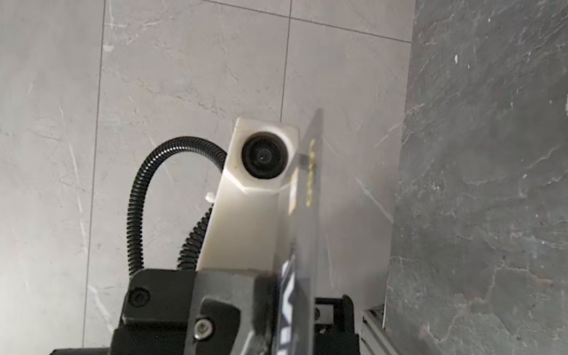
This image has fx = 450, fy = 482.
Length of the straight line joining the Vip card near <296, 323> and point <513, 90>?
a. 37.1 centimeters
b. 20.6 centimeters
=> a. 37.1 centimeters
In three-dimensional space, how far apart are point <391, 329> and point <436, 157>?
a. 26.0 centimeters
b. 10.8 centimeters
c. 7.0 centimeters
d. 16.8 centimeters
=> a. 26.0 centimeters
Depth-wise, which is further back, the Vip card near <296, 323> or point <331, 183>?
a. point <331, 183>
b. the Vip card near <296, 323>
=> a. point <331, 183>
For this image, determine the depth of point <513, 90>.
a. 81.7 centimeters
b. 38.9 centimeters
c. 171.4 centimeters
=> b. 38.9 centimeters
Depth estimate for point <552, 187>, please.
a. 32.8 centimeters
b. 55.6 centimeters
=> a. 32.8 centimeters
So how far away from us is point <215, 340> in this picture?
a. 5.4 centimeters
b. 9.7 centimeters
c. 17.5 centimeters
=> c. 17.5 centimeters
